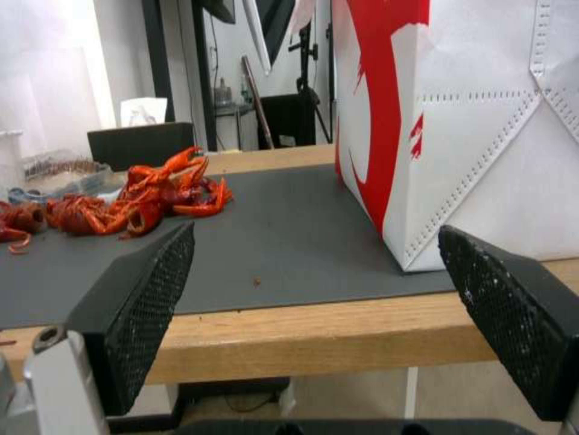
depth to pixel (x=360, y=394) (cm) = 115.5
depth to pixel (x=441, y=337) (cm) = 17.8
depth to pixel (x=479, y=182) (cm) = 20.8
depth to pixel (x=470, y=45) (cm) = 18.9
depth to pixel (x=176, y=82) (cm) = 109.4
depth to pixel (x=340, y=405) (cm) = 112.3
